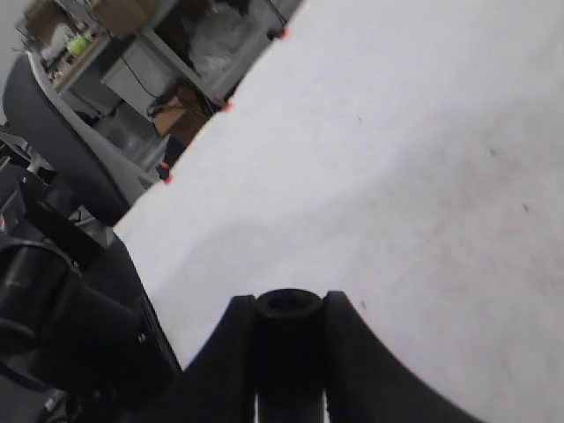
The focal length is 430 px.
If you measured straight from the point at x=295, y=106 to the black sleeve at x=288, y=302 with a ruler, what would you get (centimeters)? 39 centimeters
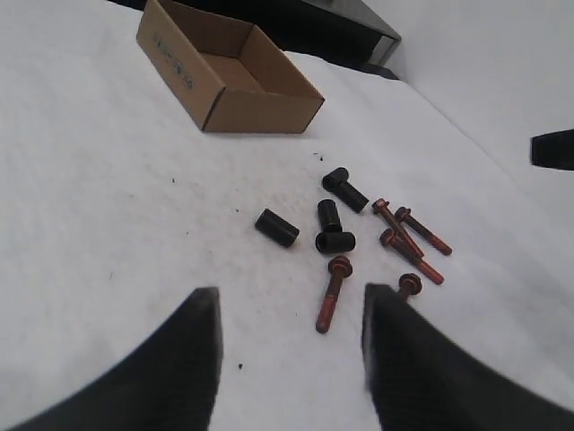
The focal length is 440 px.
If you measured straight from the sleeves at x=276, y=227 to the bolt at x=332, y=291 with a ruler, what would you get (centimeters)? 6 centimeters
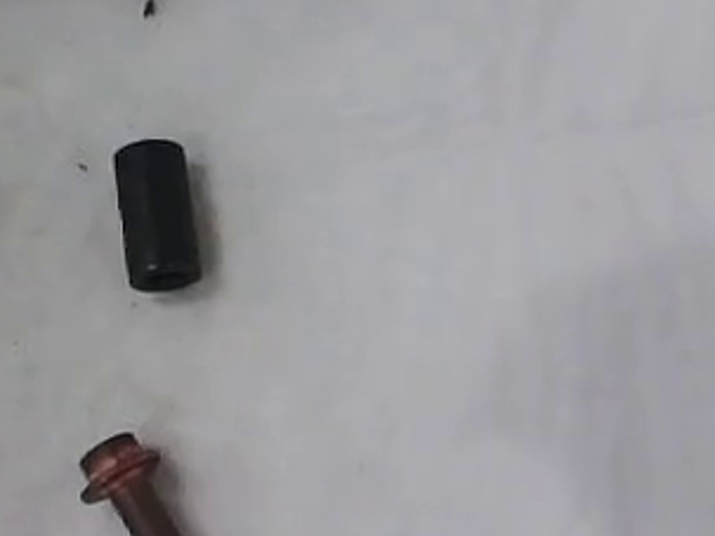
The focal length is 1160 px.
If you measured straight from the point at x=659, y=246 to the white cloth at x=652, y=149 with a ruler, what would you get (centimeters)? 2 centimeters
